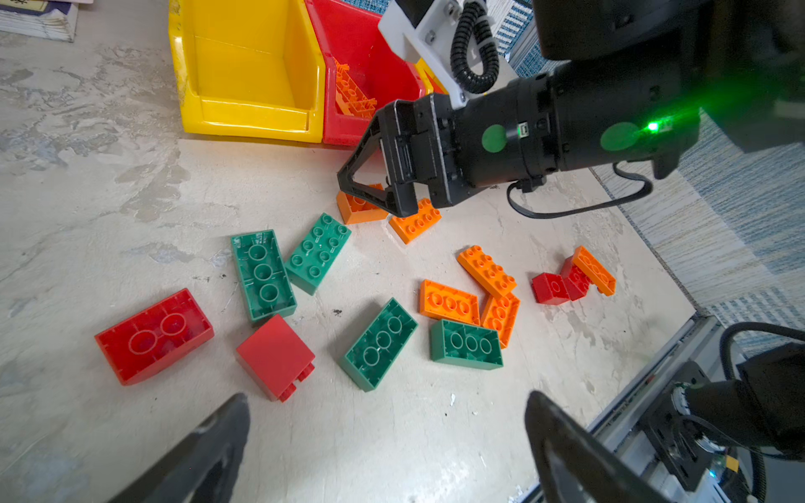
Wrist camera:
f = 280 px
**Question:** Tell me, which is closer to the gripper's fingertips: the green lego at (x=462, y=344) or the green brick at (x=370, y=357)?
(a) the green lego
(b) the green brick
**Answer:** b

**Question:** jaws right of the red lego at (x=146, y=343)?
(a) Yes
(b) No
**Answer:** a

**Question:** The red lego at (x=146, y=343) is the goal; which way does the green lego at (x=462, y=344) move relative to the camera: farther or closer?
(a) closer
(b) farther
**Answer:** a

